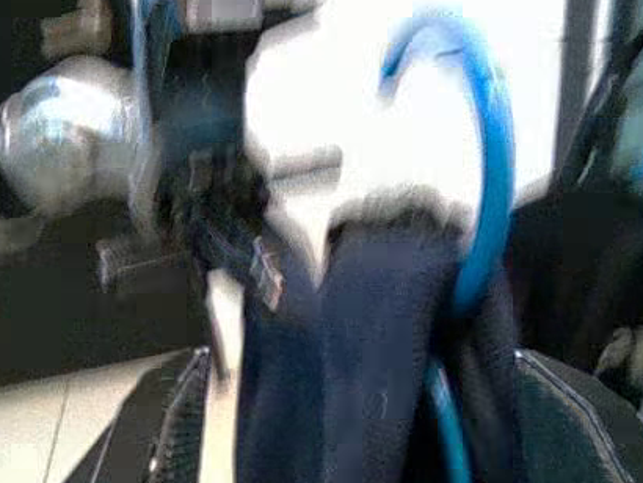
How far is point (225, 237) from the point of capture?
0.29 meters

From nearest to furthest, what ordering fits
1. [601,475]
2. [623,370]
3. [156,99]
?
1. [601,475]
2. [156,99]
3. [623,370]

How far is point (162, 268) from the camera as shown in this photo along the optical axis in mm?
310

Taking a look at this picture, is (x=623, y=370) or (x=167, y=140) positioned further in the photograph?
(x=623, y=370)

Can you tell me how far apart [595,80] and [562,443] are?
15.52 inches

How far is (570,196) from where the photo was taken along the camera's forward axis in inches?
16.06

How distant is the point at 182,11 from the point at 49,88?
0.15m

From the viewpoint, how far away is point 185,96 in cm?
27.1

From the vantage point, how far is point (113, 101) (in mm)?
352

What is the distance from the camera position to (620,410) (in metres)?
0.09

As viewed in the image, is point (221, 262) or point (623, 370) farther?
point (623, 370)

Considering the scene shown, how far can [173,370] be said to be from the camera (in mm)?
98

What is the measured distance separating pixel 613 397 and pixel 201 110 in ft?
0.72

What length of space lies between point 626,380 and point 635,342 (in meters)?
0.03

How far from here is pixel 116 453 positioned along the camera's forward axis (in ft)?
0.26

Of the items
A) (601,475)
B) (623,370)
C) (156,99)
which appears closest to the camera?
(601,475)

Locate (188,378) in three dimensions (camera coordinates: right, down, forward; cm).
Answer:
(-2.1, 2.1, 9.6)

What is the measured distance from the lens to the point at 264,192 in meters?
0.30

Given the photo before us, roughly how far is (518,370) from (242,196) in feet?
0.67

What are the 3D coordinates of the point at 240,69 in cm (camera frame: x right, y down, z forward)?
(-3.4, -7.2, 27.1)

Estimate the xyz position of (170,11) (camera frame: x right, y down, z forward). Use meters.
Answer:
(-0.057, -0.086, 0.240)

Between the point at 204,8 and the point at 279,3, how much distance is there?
0.098ft

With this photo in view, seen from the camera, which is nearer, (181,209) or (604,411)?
(604,411)
